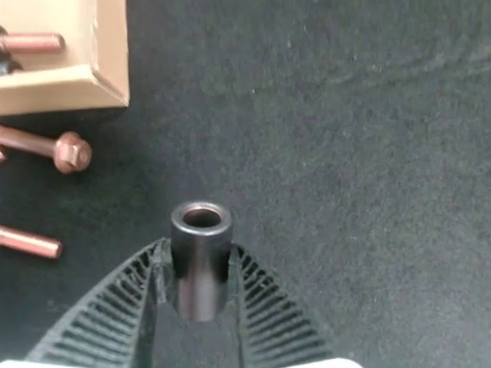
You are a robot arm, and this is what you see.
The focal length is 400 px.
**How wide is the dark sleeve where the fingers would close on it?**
approximately 1.7 cm

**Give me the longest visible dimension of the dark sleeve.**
approximately 4.2 cm

